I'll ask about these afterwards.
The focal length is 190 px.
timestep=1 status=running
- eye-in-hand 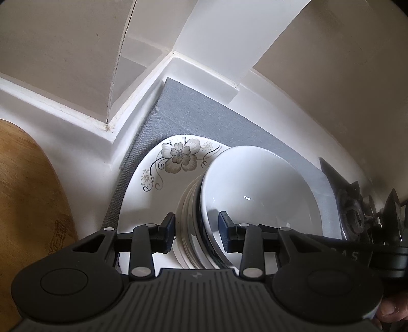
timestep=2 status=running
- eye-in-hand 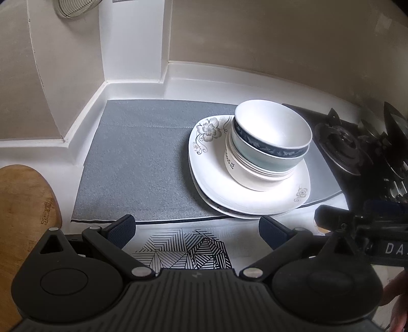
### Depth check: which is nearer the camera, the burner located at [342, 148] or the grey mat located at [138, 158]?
The grey mat.

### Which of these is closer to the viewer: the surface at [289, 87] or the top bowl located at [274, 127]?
The top bowl located at [274, 127].

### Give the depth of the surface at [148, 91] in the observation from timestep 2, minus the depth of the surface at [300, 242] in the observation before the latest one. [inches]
14.0 inches.

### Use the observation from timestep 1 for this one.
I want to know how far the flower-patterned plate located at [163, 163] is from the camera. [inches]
Roughly 8.2 inches.

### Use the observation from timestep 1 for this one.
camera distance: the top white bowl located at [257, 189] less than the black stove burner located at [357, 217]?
Yes.

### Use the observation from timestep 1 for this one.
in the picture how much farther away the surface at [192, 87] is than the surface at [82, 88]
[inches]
Roughly 8.2 inches.

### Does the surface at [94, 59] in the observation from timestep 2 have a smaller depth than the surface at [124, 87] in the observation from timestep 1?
No.

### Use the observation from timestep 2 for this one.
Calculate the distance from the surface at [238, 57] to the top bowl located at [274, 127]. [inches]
Roughly 14.6 inches.

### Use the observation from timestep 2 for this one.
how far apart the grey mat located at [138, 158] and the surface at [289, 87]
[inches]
Roughly 22.2 inches.

